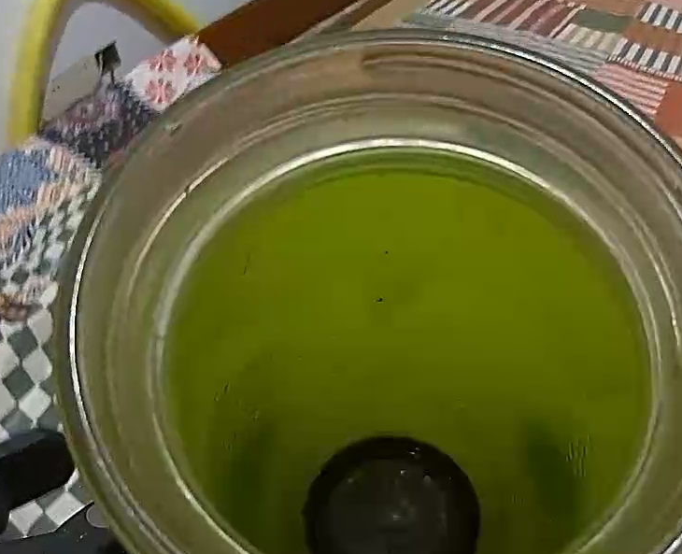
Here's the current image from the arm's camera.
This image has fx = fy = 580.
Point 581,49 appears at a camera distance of 0.813 meters.
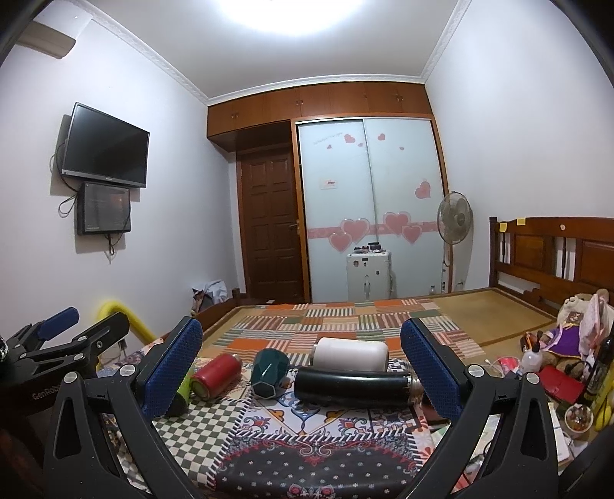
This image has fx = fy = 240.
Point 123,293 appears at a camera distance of 1.192 meters.
